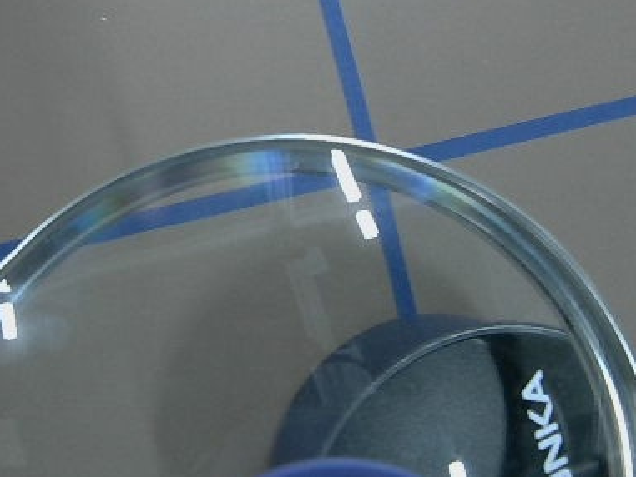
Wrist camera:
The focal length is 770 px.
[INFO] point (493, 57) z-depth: 402 mm
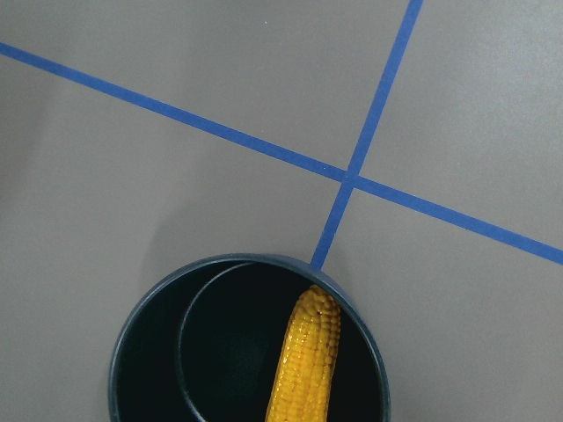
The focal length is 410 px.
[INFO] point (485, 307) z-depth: 303 mm
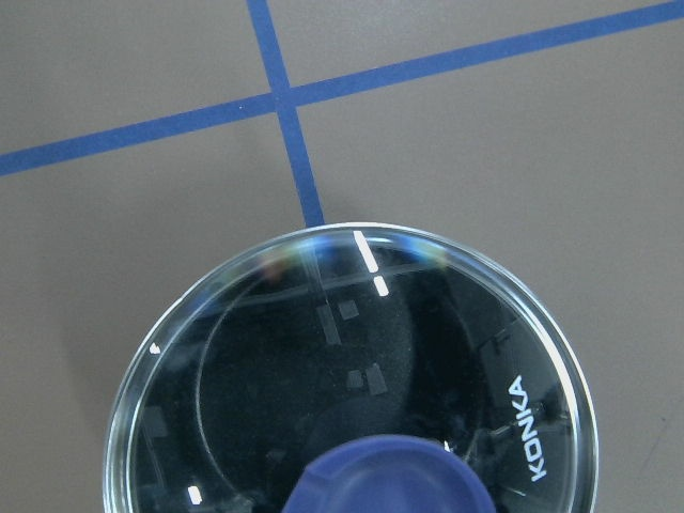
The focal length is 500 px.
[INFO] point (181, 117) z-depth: 250 mm
